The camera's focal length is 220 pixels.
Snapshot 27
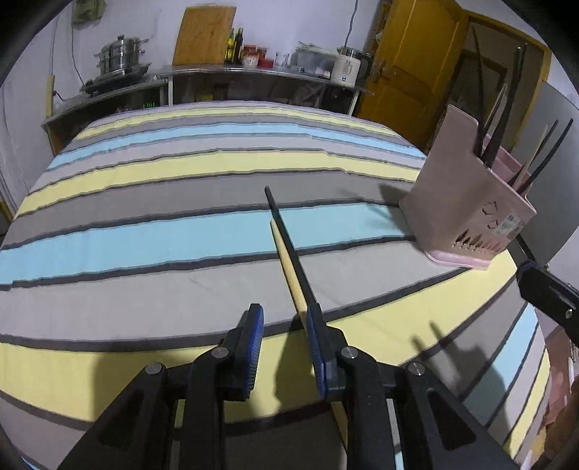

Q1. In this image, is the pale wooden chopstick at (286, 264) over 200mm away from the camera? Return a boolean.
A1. False

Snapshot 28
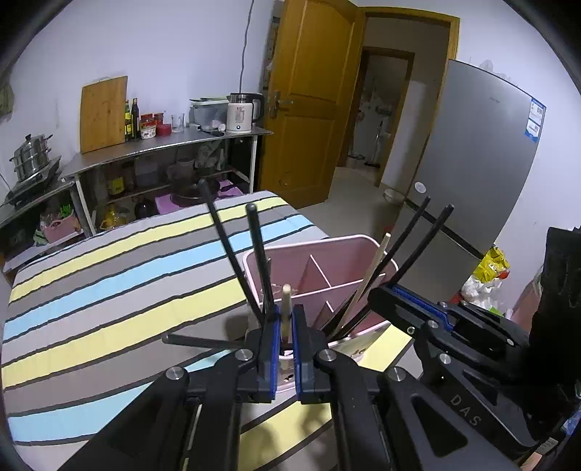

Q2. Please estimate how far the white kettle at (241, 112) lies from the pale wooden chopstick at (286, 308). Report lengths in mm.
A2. 1192mm

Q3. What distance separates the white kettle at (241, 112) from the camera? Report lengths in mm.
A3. 990mm

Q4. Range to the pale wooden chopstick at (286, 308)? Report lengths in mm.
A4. 110mm

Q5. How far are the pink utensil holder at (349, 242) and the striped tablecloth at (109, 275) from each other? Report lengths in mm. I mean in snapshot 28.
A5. 390mm

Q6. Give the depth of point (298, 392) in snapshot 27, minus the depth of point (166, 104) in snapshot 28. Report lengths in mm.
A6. -911mm

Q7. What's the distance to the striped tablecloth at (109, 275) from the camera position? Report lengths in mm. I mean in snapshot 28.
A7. 299mm

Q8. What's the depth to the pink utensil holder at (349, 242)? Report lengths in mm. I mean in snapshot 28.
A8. 242mm

